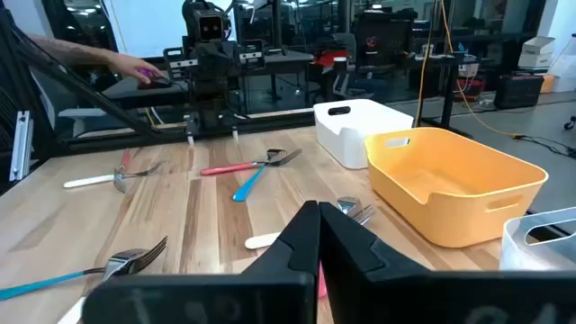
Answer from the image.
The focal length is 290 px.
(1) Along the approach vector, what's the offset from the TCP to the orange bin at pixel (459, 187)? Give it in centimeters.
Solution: about 29.4 cm
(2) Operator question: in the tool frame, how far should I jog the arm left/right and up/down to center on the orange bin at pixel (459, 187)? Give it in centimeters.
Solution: right 23.4 cm / down 13.1 cm
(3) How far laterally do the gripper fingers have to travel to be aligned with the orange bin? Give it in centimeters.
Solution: right 23.4 cm
